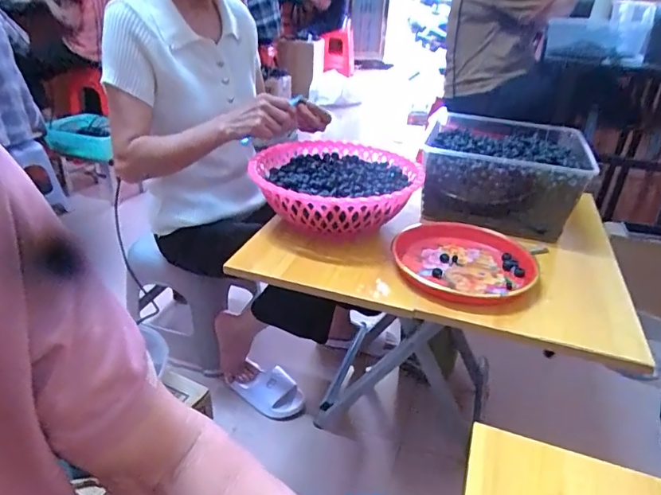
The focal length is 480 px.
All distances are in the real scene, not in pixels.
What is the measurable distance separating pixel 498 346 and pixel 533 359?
11.4 centimetres

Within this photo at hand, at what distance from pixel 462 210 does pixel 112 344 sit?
30.24 inches

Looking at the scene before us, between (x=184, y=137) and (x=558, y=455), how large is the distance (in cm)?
76.4

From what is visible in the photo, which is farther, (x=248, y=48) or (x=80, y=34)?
(x=80, y=34)

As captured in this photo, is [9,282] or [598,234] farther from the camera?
[598,234]

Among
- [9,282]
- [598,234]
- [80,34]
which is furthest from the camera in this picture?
[80,34]

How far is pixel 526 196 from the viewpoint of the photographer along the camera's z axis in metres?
0.859

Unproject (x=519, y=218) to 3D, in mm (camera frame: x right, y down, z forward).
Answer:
(359, -55, 905)

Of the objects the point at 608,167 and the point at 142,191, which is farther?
the point at 142,191

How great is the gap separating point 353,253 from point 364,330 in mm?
552

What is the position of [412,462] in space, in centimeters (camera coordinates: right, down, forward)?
(19.2, 50.1, 111.0)

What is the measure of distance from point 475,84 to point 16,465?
5.744ft

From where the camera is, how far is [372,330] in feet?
4.221

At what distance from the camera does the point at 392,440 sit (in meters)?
1.140

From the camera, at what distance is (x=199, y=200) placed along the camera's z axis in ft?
3.286

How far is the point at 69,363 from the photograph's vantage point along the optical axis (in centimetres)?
25.9

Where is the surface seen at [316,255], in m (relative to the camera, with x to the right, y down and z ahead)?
(-0.022, 0.013, 0.769)

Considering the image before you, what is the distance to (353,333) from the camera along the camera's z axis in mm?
1318

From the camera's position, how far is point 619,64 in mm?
1413

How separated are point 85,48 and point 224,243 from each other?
1760 millimetres

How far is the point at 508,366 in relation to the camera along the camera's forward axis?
1598 millimetres

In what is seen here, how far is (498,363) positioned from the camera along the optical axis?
1.611 m

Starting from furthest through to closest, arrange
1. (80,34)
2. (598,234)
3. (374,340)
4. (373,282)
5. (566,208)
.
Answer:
(80,34) → (374,340) → (598,234) → (566,208) → (373,282)
